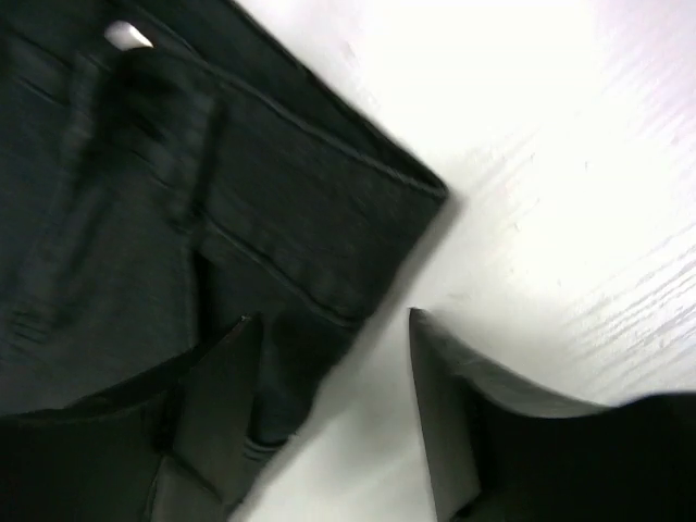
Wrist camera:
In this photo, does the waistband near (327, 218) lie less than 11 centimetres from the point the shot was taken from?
No.
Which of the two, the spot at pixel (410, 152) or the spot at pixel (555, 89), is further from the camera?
spot at pixel (410, 152)
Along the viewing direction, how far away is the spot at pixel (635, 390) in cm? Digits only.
13.8
